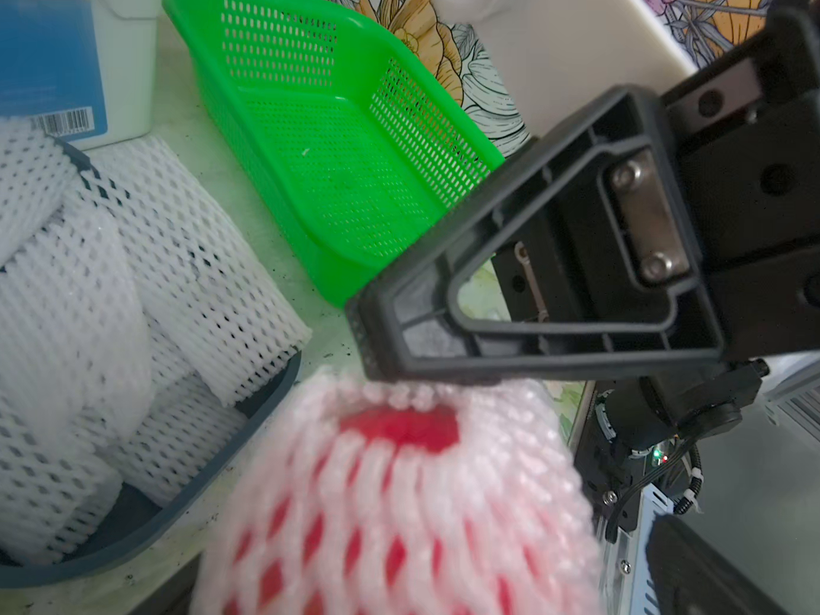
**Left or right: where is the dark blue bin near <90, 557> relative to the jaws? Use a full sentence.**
The dark blue bin near <90, 557> is positioned to the gripper's left.

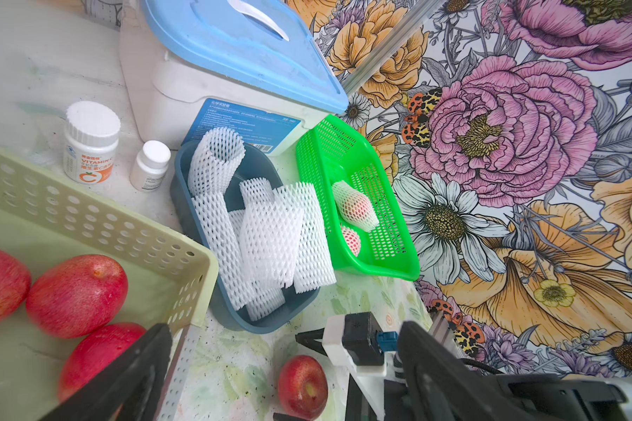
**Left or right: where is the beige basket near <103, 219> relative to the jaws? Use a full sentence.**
The beige basket near <103, 219> is positioned to the gripper's left.

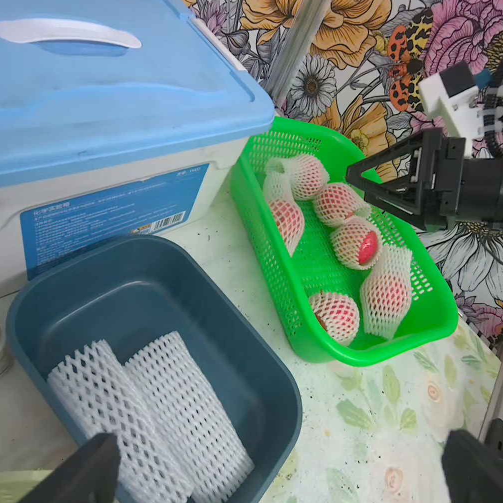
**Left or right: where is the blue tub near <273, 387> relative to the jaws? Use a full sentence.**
The blue tub near <273, 387> is positioned to the gripper's left.

